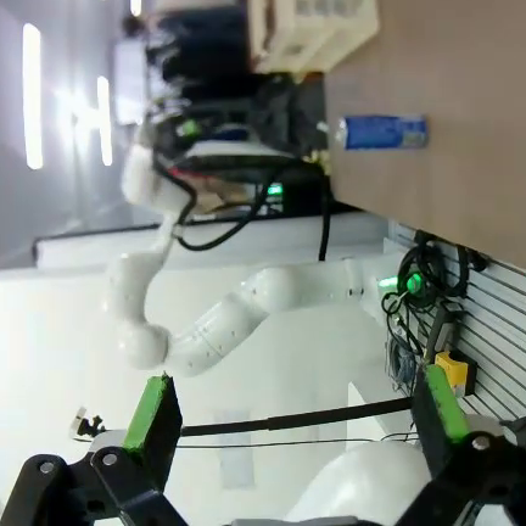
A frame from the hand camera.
the blue can grip opening = 4.8 cm
measured depth of the blue can = 60.7 cm
